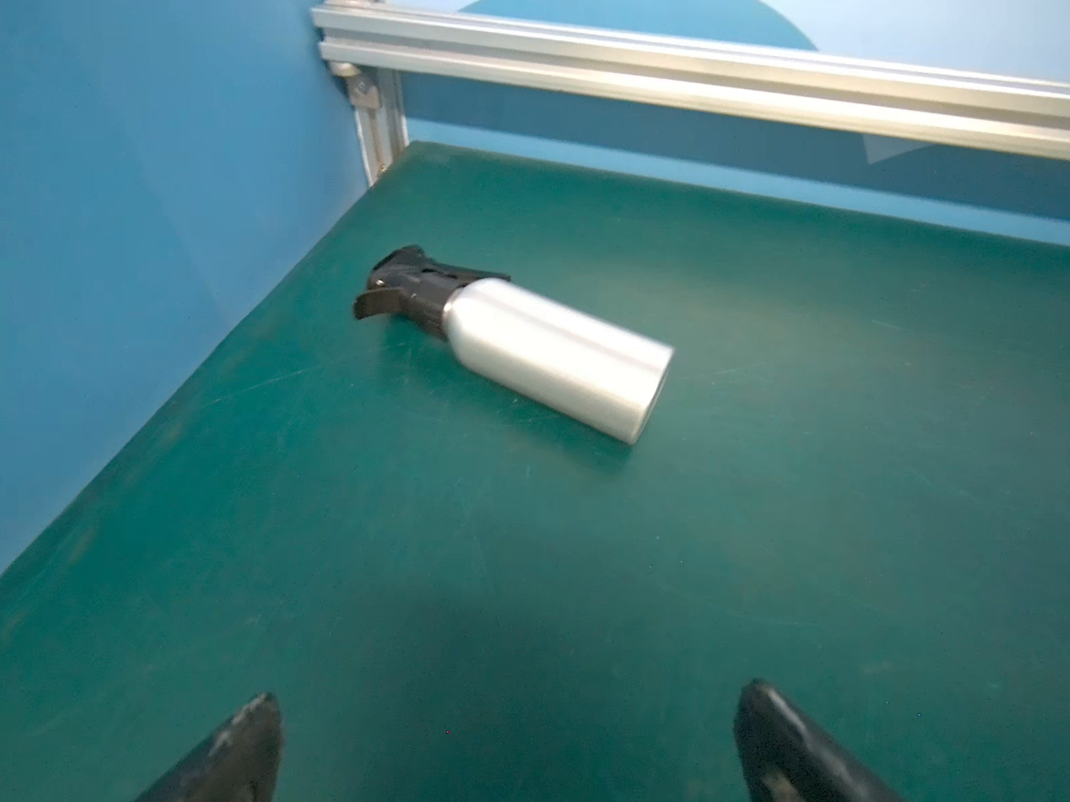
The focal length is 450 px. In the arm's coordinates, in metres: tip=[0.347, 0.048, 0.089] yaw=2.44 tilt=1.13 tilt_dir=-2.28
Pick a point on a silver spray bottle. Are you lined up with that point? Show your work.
Silver spray bottle: at (593, 369)
Where the gripper would land if lowered vertically: (495, 756)
Offset right in the image: about 0.041 m
Offset up in the image: about 0.128 m
Image right, in the arm's axes = (cos(yaw), sin(yaw)) = (cos(2.44), sin(2.44)) = (-0.764, 0.645)
Image up, in the arm's axes = (-sin(yaw), cos(yaw)) = (-0.645, -0.764)
Move = offset right * image right + offset up * image up = 0.041 * (-0.764, 0.645) + 0.128 * (-0.645, -0.764) = (-0.114, -0.071) m
Goal = tip + move = (0.347, 0.048) + (-0.114, -0.071) = (0.233, -0.023) m
Distance to move = sqrt((-0.114)^2 + (-0.071)^2) = 0.134 m
Lined up (within 0.02 m)? 0.134 >= 0.02, so no
